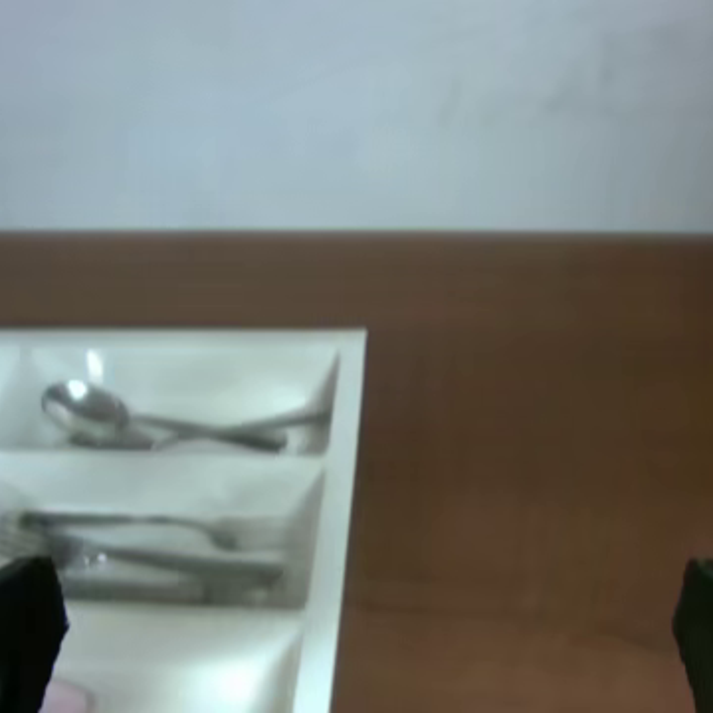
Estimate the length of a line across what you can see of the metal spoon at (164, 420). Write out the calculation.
True size ≈ 18.3 cm
Opposite edges: (43, 406), (285, 435)
Size in pixels = √((285 - 43)² + (435 - 406)²) = 244 px
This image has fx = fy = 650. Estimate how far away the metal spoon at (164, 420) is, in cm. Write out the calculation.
Distance from the camera = focal length · true size / size in pixels = 650 · 18.3 / 244 = 48.8 cm
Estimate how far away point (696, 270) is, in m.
0.600
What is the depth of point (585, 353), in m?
0.528
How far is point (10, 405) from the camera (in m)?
0.459
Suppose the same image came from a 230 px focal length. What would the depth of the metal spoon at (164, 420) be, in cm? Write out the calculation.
Distance from the camera = focal length · true size / size in pixels = 230 · 18.3 / 244 = 17.2 cm
